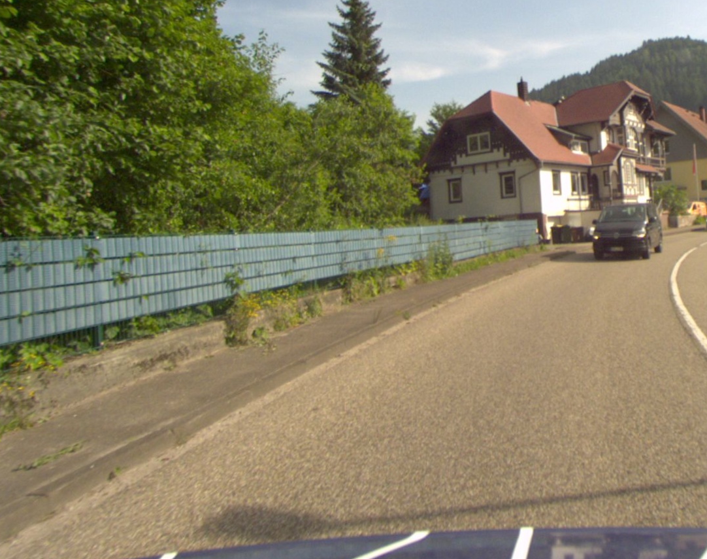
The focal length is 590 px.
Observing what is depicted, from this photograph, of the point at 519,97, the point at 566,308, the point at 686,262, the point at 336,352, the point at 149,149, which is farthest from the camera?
the point at 519,97

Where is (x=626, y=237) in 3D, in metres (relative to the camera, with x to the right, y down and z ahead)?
(9.41, -1.39, 18.94)

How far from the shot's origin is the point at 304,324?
944cm

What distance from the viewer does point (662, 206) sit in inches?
1677

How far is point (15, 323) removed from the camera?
5.61 meters

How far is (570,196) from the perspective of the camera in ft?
114

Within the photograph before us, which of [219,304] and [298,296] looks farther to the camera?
[298,296]

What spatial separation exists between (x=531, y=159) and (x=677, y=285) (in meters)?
19.7

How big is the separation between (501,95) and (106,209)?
32.1 metres

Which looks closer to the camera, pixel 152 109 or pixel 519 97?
pixel 152 109

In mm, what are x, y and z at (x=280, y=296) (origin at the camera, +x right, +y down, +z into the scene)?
(-929, 233, 9584)

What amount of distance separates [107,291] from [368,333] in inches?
139

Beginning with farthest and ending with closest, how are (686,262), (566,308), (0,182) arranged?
(686,262)
(566,308)
(0,182)

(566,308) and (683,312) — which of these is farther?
(566,308)

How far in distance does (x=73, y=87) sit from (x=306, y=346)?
382 centimetres

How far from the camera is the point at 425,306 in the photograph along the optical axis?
36.0 ft

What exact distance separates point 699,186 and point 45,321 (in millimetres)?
67455

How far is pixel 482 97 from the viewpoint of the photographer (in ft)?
119

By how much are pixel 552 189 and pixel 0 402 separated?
106ft

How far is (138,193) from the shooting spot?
8.40 meters

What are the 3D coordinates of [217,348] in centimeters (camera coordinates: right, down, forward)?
(-142, 78, 777)

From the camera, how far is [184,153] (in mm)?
7876

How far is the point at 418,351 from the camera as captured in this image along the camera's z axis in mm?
7837
